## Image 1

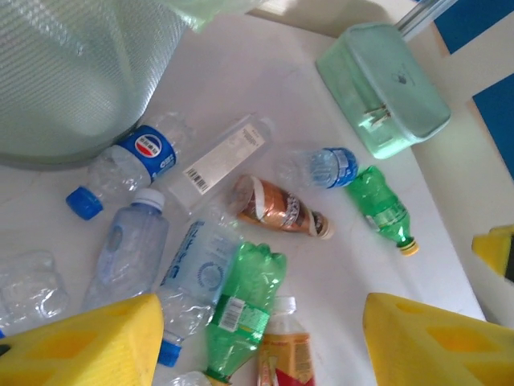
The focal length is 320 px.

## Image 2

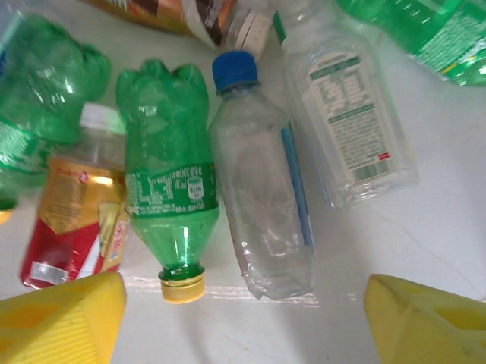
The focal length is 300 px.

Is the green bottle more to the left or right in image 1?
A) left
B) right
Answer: B)
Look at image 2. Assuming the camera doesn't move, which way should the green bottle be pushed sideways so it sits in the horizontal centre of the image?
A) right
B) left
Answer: A)
